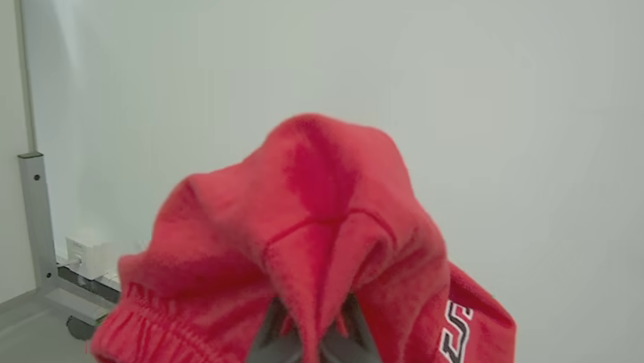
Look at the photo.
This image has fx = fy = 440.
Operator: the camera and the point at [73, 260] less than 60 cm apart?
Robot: no
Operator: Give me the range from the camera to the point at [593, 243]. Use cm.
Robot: 55.3 cm
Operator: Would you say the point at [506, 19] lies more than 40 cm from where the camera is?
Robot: yes
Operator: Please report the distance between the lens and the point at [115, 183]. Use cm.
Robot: 96.2 cm
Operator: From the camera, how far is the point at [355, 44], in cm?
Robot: 66.1 cm
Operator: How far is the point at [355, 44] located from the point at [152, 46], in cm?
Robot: 40.3 cm
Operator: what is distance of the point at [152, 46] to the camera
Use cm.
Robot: 83.7 cm
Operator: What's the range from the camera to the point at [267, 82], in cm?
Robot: 73.9 cm
